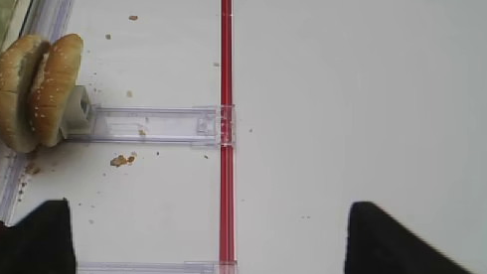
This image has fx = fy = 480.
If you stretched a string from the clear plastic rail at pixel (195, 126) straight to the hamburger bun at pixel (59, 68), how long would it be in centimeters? 12.4 cm
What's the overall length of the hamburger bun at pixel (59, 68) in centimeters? 8.0 cm
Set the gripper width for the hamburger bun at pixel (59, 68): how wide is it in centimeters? 2.6 cm
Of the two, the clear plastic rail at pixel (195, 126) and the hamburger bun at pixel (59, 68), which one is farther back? the clear plastic rail
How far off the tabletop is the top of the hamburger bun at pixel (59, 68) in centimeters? 8.2 cm
